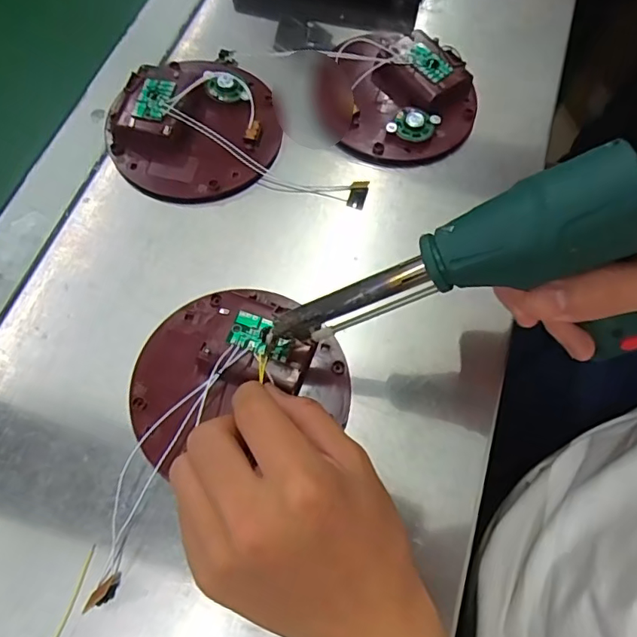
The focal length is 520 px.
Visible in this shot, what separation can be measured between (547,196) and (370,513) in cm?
14.6

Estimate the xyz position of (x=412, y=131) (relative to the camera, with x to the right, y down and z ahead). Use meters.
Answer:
(0.067, -0.134, 0.372)

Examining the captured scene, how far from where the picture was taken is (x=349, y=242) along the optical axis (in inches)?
13.73

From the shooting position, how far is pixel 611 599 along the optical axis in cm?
25.0

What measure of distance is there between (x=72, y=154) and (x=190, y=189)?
9.3 centimetres

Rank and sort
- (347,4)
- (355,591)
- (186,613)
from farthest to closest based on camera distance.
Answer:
1. (347,4)
2. (186,613)
3. (355,591)

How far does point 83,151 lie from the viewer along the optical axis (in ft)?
1.216

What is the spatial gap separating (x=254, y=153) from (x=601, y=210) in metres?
0.242

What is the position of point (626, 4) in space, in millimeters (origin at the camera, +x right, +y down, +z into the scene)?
(644, -659, 1091)

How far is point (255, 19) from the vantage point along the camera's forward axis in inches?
18.81

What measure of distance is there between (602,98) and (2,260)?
1524mm

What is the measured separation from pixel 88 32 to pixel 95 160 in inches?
17.54

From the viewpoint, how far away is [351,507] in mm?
212

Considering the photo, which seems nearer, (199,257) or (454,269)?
(454,269)

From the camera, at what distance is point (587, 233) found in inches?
7.57

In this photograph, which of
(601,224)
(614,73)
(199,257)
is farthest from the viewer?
(614,73)

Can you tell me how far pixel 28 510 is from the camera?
0.271 m

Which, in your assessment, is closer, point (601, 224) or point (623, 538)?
point (601, 224)

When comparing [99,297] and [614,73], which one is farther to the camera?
[614,73]

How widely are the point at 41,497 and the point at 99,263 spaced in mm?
141

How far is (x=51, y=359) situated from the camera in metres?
0.305

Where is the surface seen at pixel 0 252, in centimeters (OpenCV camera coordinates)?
(-20.1, -4.2, 32.9)

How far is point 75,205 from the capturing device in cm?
35.1
